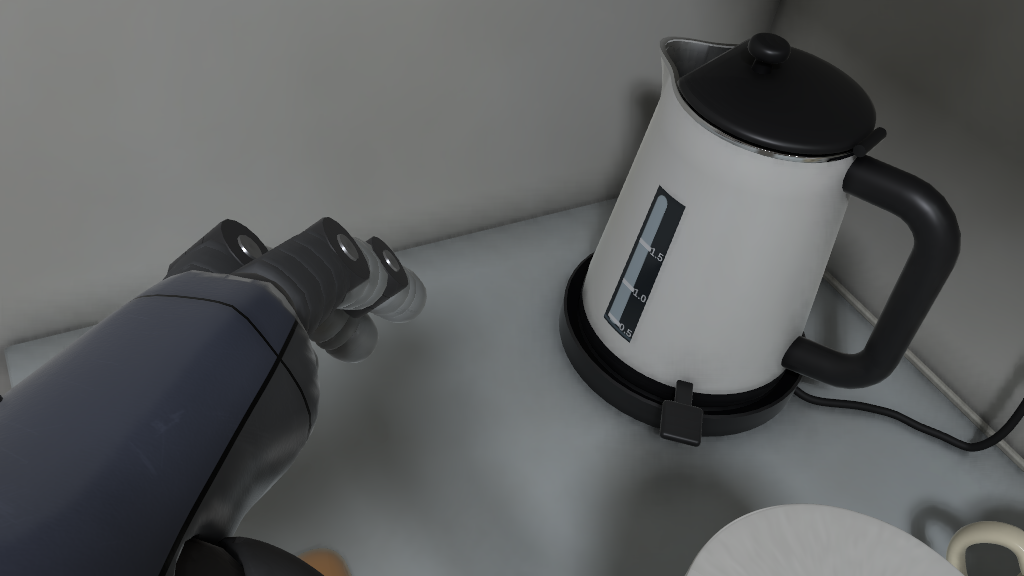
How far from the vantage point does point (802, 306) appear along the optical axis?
1.877 ft

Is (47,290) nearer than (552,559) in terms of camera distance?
No

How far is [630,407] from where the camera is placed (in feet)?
1.99

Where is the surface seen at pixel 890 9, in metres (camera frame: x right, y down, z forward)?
(0.267, -0.197, 0.636)

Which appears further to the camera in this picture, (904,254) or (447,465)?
(904,254)

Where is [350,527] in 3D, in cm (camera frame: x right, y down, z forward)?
(-9.4, 14.0, 52.5)

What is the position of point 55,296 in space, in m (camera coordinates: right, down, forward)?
(-0.294, 0.005, 0.579)

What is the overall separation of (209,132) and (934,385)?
0.54 m

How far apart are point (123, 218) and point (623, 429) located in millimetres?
350

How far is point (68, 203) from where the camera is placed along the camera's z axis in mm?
539

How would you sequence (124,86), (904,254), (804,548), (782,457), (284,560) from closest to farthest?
(284,560) → (804,548) → (124,86) → (782,457) → (904,254)

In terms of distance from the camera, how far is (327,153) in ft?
1.99

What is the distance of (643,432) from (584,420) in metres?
0.04

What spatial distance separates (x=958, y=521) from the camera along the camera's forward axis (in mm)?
589

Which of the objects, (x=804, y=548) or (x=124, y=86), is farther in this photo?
(x=124, y=86)

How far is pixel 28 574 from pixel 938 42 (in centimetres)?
65.6

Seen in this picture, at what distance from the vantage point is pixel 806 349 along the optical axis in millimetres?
591

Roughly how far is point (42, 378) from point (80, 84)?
44.6 cm

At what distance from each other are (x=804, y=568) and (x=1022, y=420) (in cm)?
43.1

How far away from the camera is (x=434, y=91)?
615 mm

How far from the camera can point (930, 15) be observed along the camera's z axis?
0.61 metres

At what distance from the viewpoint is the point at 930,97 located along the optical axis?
625 millimetres

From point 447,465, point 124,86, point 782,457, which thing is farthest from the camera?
point 782,457
